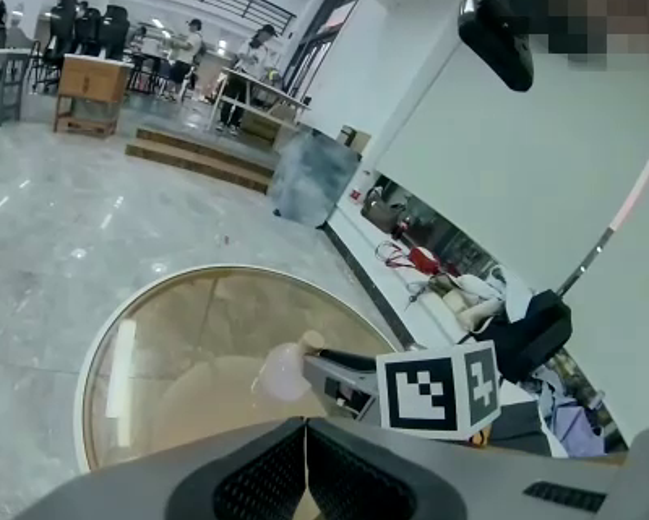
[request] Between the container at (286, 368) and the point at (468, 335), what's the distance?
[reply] 1.18 m
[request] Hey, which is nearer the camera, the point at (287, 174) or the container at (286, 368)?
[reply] the container at (286, 368)
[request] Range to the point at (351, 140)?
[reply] 2.28 m
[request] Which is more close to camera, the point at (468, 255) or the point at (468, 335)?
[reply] the point at (468, 335)
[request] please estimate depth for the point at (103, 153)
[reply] 1.56 m
